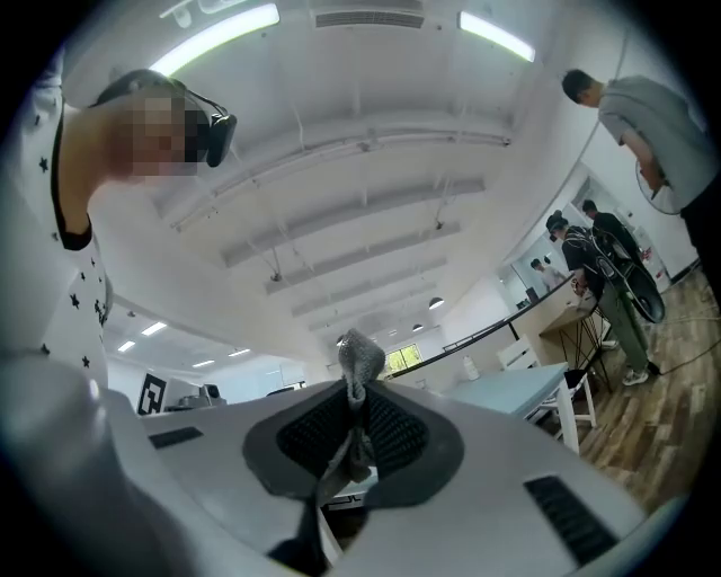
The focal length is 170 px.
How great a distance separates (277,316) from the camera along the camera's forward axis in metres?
4.168

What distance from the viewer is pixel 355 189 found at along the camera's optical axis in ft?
8.183

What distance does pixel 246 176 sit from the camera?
4.944 feet

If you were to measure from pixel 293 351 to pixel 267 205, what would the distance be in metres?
3.739

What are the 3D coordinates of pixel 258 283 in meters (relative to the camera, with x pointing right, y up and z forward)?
(-2.312, 0.230, 3.465)

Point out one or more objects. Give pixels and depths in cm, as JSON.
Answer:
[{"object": "cloth", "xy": [358, 364], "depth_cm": 10.0}]

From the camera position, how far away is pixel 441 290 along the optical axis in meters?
6.388

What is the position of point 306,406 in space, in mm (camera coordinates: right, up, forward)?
(-25, -53, 69)

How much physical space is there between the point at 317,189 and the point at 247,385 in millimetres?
6065

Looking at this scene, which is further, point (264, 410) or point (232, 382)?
point (232, 382)

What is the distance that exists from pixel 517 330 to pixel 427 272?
169.01 inches

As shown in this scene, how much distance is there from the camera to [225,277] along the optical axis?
8.833 ft

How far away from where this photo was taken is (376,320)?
697.1cm

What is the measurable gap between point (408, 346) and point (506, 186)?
20.429ft

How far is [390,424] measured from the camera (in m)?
0.071

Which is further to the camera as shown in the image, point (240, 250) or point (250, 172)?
point (240, 250)

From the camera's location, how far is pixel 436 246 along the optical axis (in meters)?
4.634
